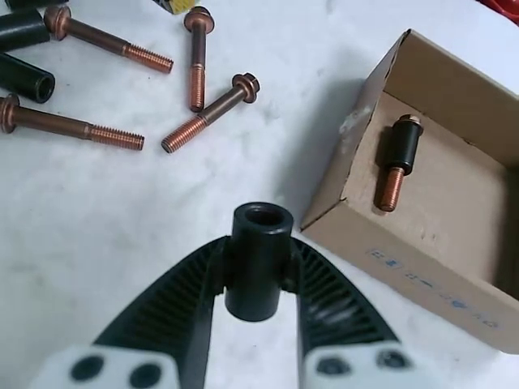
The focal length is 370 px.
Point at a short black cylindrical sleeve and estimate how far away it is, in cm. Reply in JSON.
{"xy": [258, 264], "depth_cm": 11.7}
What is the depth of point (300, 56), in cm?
27.5
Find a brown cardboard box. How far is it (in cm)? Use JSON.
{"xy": [345, 191], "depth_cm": 17.7}
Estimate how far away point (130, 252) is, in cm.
18.2
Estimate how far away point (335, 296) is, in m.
0.100
